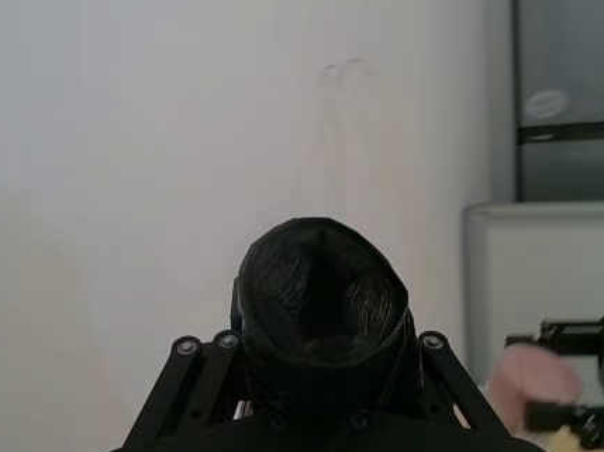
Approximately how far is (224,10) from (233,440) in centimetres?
27.4

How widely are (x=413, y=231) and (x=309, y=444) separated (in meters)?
0.558

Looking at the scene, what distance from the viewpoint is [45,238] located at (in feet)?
0.754

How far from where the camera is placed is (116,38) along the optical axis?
0.842 feet

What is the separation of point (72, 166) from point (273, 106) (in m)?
0.167

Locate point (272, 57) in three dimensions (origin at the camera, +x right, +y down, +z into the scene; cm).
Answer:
(-2.0, -11.3, 37.2)

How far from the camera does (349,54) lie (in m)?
0.481

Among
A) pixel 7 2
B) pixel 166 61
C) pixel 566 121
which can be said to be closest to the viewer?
pixel 7 2

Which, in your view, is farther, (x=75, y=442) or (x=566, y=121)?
(x=566, y=121)

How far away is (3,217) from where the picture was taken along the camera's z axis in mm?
212

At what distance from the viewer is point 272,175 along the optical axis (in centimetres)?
38.3

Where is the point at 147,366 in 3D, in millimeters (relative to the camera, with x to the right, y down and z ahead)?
(-78, 71, 278)

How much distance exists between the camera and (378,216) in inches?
21.86

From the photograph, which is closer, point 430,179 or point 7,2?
point 7,2

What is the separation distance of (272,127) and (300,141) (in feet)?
0.137

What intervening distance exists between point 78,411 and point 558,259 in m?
0.761

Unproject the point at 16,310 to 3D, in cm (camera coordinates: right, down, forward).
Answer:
(-11.3, 3.3, 21.5)

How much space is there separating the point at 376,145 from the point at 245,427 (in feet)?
1.491

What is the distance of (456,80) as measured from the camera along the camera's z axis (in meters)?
0.771

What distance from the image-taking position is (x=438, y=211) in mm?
732

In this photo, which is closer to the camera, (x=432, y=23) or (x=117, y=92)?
(x=117, y=92)

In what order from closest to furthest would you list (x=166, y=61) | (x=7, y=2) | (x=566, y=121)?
(x=7, y=2) < (x=166, y=61) < (x=566, y=121)

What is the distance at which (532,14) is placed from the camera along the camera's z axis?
1.082m
